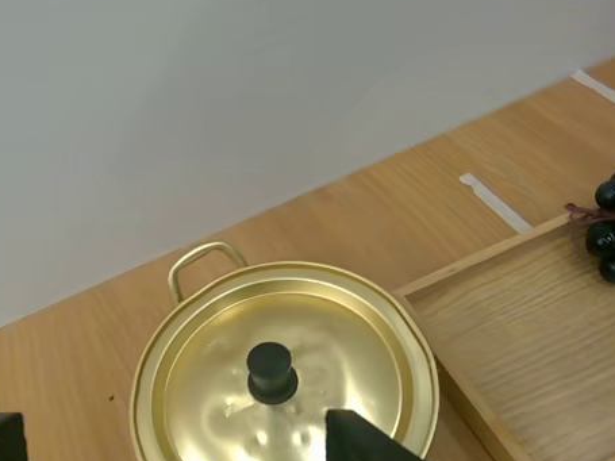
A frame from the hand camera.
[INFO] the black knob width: 25 mm
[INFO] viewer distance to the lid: 288 mm
